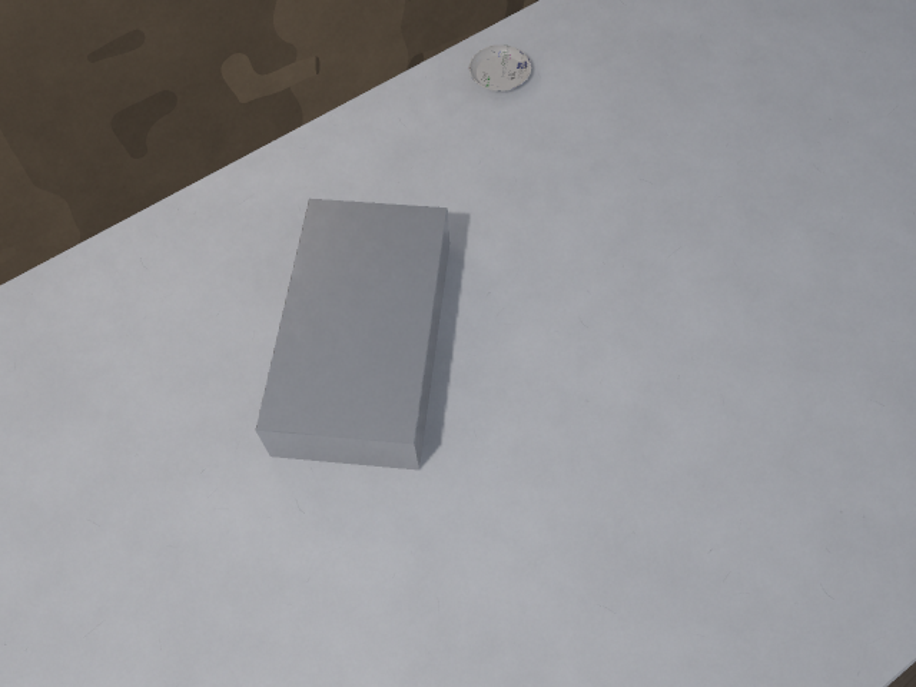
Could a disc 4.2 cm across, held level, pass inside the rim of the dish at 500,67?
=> yes
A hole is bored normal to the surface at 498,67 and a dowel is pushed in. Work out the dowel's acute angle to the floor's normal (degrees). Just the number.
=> 0
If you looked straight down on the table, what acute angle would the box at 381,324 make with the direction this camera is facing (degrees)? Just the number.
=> 9
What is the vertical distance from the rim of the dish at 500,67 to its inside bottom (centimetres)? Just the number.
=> 0.7
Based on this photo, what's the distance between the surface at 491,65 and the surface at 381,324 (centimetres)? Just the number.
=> 35.0
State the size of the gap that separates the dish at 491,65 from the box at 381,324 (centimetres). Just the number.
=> 18.3
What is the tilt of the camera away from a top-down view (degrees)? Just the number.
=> 29
